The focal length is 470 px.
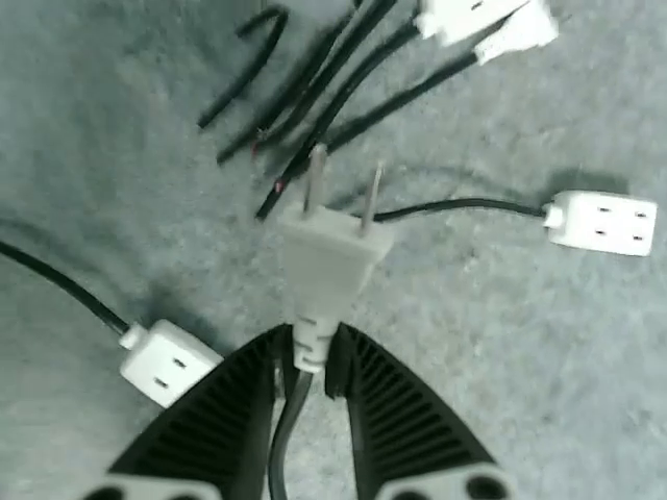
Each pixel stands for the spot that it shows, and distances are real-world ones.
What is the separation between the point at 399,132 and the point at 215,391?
0.178m

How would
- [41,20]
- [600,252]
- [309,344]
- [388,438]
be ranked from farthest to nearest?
1. [600,252]
2. [41,20]
3. [309,344]
4. [388,438]

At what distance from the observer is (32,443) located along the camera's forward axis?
0.751 ft

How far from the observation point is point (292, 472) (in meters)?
0.248

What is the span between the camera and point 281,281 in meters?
0.240

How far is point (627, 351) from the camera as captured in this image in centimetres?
26.8

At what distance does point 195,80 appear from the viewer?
22.6 centimetres

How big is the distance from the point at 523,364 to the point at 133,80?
247 mm

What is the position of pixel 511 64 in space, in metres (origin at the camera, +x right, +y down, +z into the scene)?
(0.086, -0.098, 0.246)

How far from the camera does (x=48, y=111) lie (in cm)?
22.0

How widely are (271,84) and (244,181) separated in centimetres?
4.9

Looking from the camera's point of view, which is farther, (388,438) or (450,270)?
(450,270)

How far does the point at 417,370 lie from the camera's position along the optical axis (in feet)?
0.827

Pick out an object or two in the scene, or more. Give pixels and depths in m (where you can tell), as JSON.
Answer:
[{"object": "white two-prong plug", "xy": [327, 251]}, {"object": "socket", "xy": [168, 363], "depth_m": 0.210}]

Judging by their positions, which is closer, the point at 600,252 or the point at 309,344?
the point at 309,344

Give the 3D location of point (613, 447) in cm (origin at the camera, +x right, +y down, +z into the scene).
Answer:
(15.4, 11.3, 27.1)

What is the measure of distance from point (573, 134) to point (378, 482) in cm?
23.2

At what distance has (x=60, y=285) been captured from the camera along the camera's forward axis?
0.209 meters
